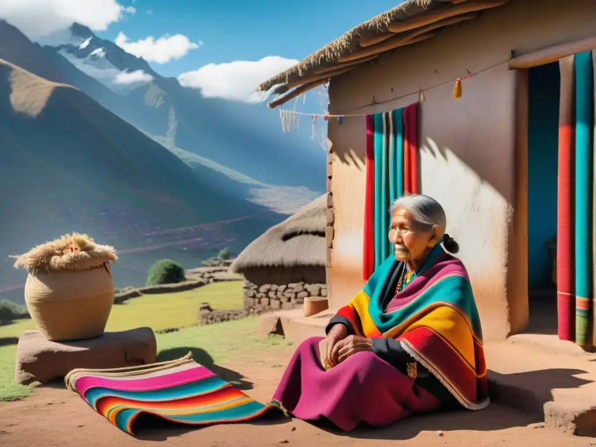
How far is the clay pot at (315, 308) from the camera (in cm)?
720.3
